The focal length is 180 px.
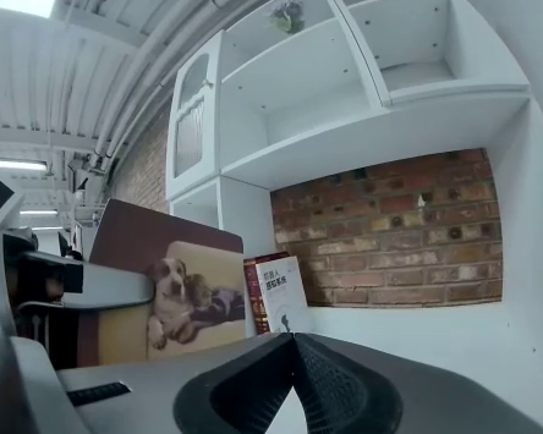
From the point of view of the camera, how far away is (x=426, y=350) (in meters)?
0.343

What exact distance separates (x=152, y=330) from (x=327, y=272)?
1.898ft

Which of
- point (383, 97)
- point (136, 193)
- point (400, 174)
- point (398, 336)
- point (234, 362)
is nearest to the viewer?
point (234, 362)

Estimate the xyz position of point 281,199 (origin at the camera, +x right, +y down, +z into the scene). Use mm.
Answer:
(41, -69, 748)

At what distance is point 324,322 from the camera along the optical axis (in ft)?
1.770

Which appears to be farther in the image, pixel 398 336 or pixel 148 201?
pixel 148 201

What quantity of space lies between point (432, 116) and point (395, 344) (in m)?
0.597

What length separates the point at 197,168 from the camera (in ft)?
1.767

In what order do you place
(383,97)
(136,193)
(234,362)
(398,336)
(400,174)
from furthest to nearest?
(136,193)
(400,174)
(398,336)
(383,97)
(234,362)

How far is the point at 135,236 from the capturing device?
6.06 inches

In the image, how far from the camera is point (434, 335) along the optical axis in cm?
33.7

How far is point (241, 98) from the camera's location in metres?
0.621

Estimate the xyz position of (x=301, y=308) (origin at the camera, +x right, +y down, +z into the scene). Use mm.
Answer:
(91, 288, 530)

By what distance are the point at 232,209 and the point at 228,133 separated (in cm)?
23.6

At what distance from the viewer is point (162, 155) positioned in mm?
1500

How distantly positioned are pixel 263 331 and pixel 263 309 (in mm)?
67

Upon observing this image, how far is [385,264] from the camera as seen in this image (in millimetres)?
501

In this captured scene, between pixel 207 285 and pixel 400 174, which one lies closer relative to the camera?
pixel 207 285

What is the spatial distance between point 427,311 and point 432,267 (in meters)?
0.134

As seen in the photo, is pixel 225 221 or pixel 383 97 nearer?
pixel 383 97

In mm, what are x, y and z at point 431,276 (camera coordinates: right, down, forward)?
(475, 166, 415)

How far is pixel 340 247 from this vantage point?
23.36 inches

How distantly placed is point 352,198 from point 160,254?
57.1cm
